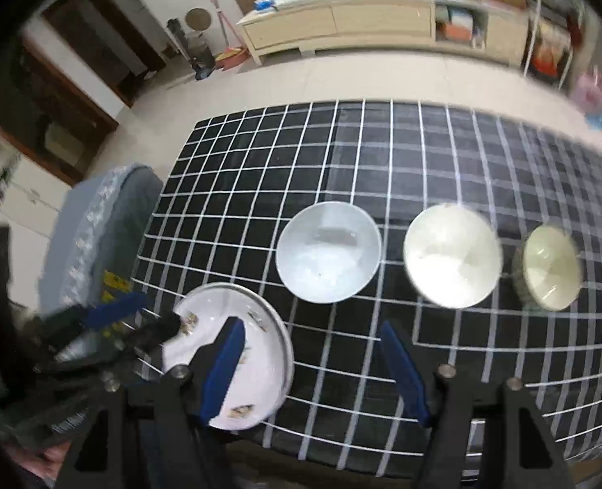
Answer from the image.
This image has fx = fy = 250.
- Between point x=294, y=167 and point x=316, y=291, which is further from where the shot was taken? Tell me briefly.
- The more distant is point x=294, y=167.
- Between point x=368, y=161 and the plate at pixel x=266, y=371, which is further from where the shot was taken? Tell me briefly.
- The more distant is point x=368, y=161.
- Between point x=480, y=312 and point x=202, y=73, which is further from where the shot was taken? Tell me briefly.
- The more distant is point x=202, y=73.
- Between point x=231, y=162 and point x=509, y=248, which is further from where the shot was taken? Tell me briefly.
- The more distant is point x=231, y=162.
- Kindly provide the distance between point x=316, y=291 and the plate at pixel x=266, y=371. In cm, please. Tell me briefly.
- Estimated: 12.1 centimeters.
- How far does point x=231, y=162 sit from point x=368, y=161, in cm? Tell me briefly.
- 24.8 centimeters or so.
